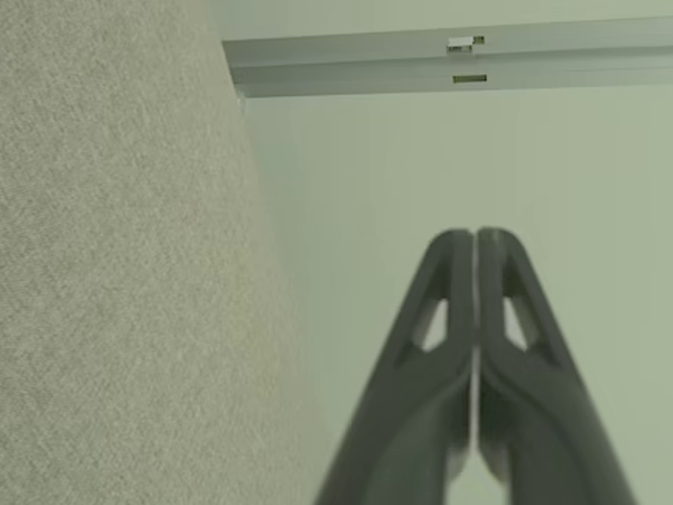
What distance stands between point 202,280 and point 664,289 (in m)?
0.601

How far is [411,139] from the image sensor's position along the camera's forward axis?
2.536 feet

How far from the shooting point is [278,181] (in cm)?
83.3

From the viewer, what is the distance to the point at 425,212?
82.1 cm

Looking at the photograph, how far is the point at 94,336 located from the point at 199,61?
0.521ft

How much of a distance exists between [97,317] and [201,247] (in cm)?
9.4

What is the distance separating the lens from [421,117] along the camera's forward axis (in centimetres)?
75.5

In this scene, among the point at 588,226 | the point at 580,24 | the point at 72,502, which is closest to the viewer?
the point at 72,502

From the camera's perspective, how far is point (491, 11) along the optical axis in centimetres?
66.9

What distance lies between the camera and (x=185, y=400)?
0.352m

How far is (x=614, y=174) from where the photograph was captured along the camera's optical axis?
2.416 feet

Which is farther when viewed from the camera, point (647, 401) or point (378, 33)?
point (647, 401)

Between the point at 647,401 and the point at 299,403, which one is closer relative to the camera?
the point at 299,403

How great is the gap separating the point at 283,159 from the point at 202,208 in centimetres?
44.9

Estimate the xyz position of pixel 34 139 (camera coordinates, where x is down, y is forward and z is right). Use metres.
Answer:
(-0.036, 0.250, -0.093)

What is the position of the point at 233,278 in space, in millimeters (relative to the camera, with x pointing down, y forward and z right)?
(14, 415, -52)

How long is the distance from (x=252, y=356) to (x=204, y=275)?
0.079 meters

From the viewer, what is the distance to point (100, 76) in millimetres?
287

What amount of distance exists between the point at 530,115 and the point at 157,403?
0.518 meters

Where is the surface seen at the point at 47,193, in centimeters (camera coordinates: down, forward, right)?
(-1.9, 25.8, -9.1)

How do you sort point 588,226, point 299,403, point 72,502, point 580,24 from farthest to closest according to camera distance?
point 588,226, point 580,24, point 299,403, point 72,502

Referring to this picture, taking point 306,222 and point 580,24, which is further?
point 306,222

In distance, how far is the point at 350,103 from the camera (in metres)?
0.765
